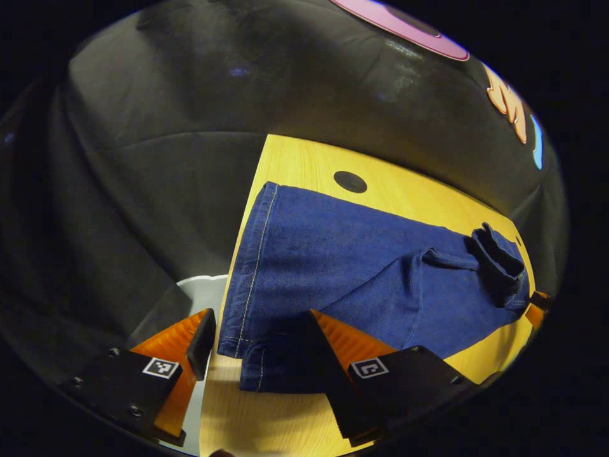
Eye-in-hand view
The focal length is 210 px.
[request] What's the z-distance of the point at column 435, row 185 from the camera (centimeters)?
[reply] It's 36.7 cm away.
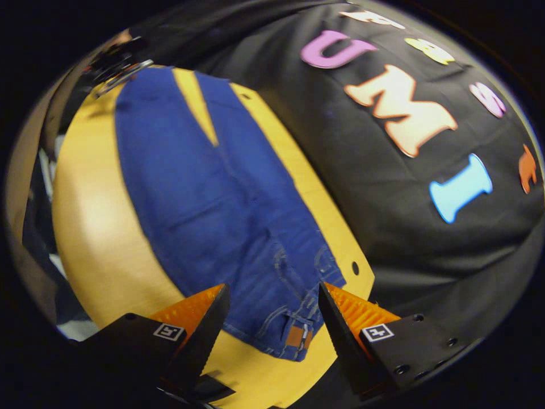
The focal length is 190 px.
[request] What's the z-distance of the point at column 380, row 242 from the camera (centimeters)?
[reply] It's 59.5 cm away.
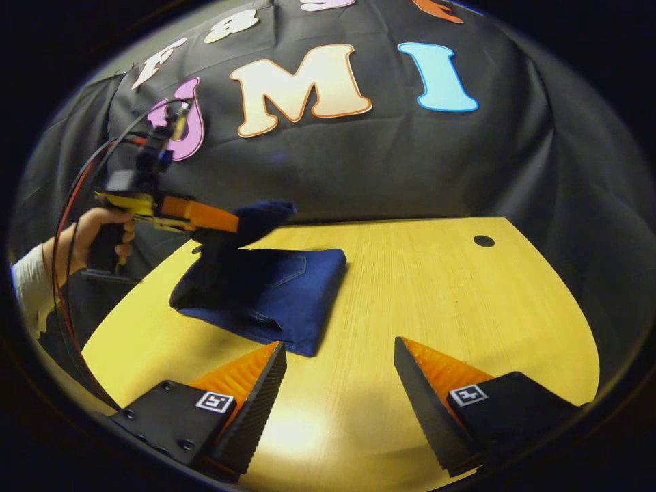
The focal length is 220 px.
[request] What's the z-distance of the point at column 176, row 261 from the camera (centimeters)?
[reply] It's 60.5 cm away.
